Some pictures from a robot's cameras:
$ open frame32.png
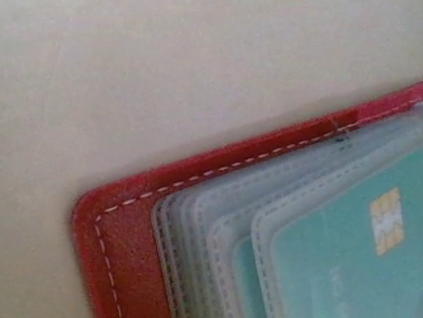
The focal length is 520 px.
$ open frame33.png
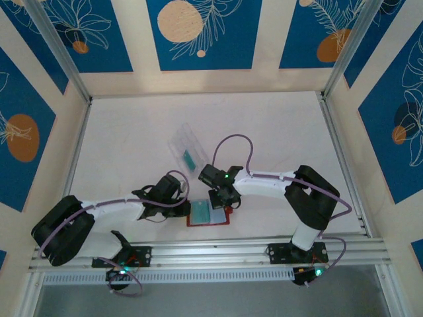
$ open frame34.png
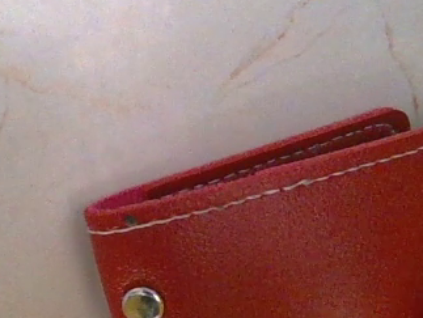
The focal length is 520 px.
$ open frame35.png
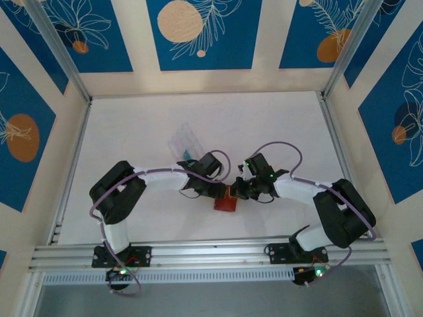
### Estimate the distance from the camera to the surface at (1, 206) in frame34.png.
Approx. 3.1 inches

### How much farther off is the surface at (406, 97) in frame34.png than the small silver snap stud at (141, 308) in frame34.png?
Approx. 1.3 inches

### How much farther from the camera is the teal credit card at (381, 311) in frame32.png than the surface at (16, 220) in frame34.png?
0.9 inches

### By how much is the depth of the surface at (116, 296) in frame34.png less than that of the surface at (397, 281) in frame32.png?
1.0 inches

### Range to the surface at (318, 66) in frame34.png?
Approx. 4.0 inches

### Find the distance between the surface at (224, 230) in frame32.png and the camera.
Approx. 3.1 inches

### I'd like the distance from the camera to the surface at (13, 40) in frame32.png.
Approx. 2.7 inches

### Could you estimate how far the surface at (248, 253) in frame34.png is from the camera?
Approx. 3.2 inches

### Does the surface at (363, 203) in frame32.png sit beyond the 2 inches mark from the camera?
Yes

